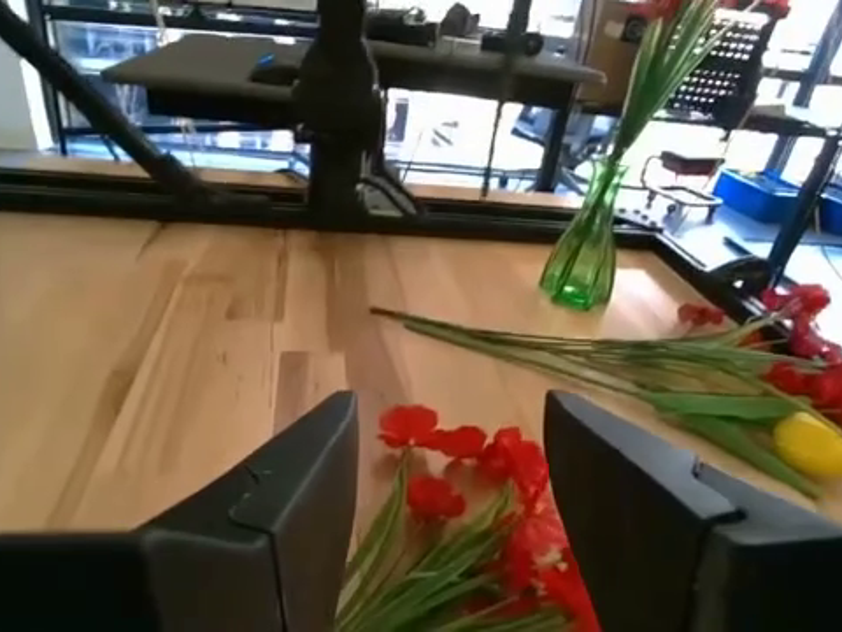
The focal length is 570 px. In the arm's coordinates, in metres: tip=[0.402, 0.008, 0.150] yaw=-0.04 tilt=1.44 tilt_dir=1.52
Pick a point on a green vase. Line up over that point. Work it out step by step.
Green vase: pixel (576, 281)
Going straight down, the gripper lands: below the picture
Error right in the picture ≈ 0.155 m
Error up in the picture ≈ 0.373 m
Picture right, in the arm's axes = (cos(yaw), sin(yaw)) = (cos(-0.04), sin(-0.04)) = (0.999, -0.040)
Picture up, in the arm's axes = (-sin(yaw), cos(yaw)) = (0.040, 0.999)
Move = error right × picture right + error up × picture up = 0.155 × (0.999, -0.040) + 0.373 × (0.040, 0.999) = (0.170, 0.366) m
Goal = tip + move = (0.402, 0.008) + (0.170, 0.366) = (0.572, 0.374) m
Length of the move = √(0.170² + 0.366²) = 0.404 m
Lined up to begin with (within 0.02 m)? 0.404 ≥ 0.02, so no
